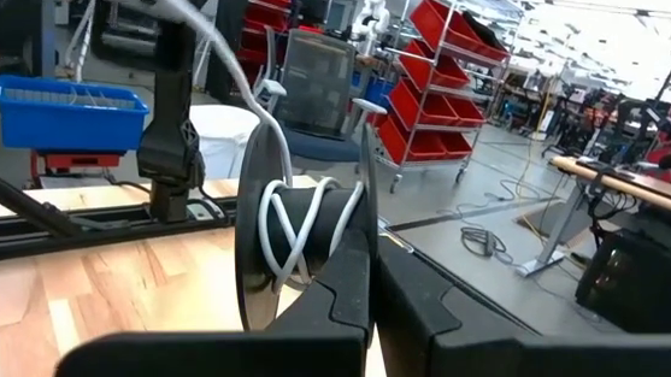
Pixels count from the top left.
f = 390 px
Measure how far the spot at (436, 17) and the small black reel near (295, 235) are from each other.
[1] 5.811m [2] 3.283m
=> [2]
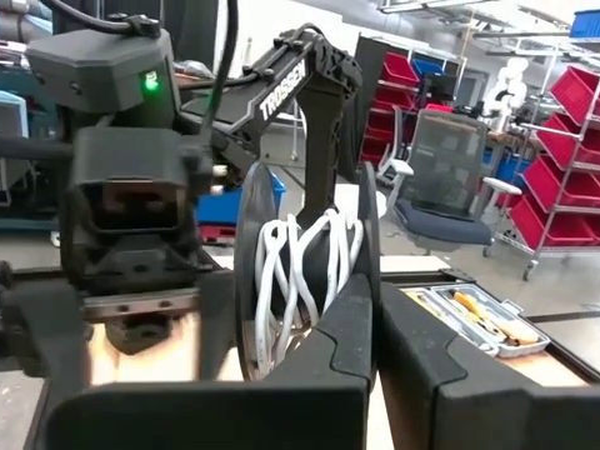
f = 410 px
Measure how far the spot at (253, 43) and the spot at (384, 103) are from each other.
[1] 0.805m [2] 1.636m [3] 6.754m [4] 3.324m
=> [2]
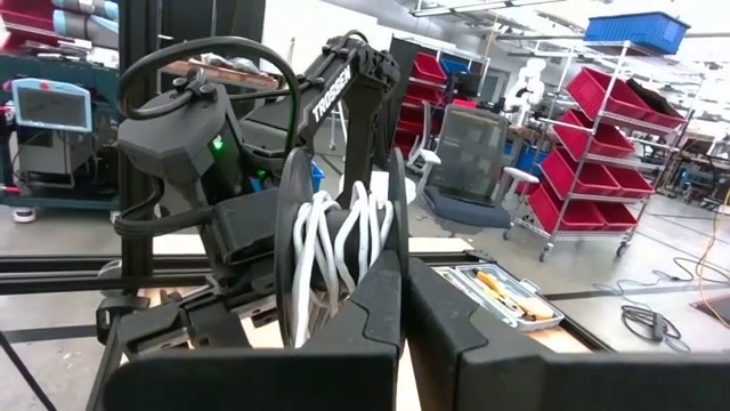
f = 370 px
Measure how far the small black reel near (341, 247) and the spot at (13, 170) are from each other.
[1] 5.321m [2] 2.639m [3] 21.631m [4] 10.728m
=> [2]
